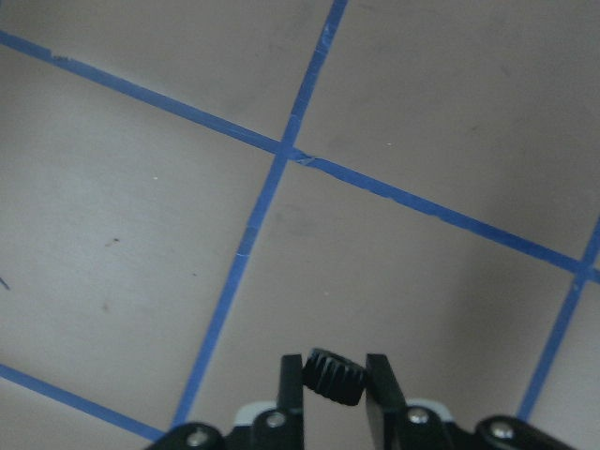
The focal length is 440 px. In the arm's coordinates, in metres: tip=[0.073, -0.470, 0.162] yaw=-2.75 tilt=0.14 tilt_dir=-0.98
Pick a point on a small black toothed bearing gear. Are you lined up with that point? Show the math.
Small black toothed bearing gear: at (335, 375)
Going straight down, the gripper lands at: (334, 381)
Gap right in the image ≈ 0.000 m
Gap up in the image ≈ 0.006 m
Image right, in the arm's axes = (cos(yaw), sin(yaw)) = (cos(-2.75), sin(-2.75)) = (-0.924, -0.382)
Image up, in the arm's axes = (-sin(yaw), cos(yaw)) = (0.382, -0.924)
Move = gap right × image right + gap up × image up = 0.000 × (-0.924, -0.382) + 0.006 × (0.382, -0.924) = (0.002, -0.006) m
Target = tip + move = (0.073, -0.470) + (0.002, -0.006) = (0.075, -0.476) m
Distance to move = √(0.002² + (-0.006)²) = 0.006 m
Lined up (within 0.02 m)? 0.006 < 0.02, so yes
